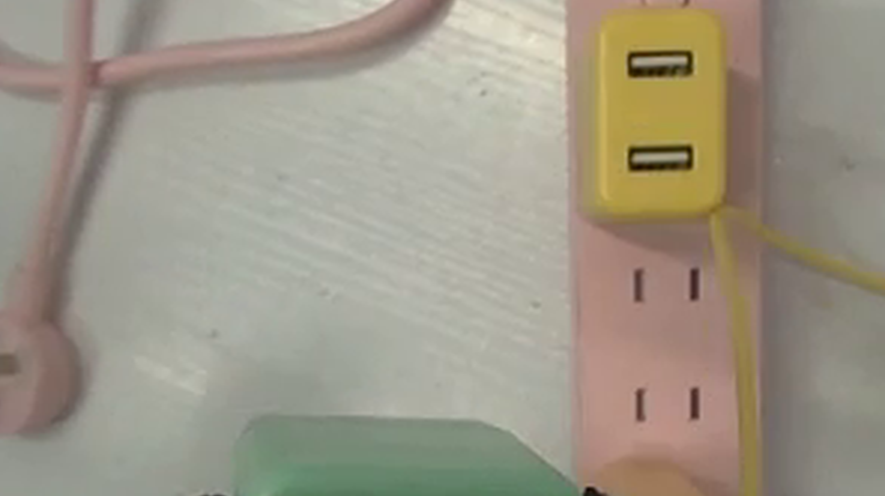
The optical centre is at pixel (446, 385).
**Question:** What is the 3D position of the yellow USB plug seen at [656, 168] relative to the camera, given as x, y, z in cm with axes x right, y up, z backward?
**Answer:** (4.1, 4.2, -22.7)

